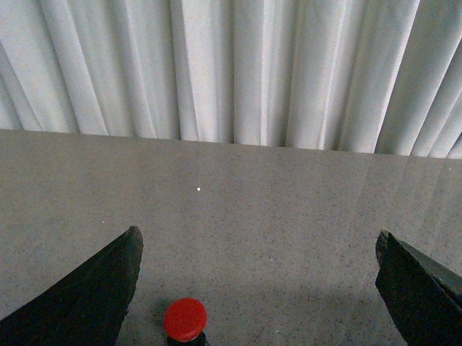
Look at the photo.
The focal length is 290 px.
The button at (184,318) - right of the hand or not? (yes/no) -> No
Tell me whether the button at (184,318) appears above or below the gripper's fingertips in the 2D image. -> Below
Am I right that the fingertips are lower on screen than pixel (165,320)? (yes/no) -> No
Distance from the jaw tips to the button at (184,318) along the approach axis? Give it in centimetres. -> 7.5 cm
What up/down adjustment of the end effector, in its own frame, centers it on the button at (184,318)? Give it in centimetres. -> Down: 16.0 cm
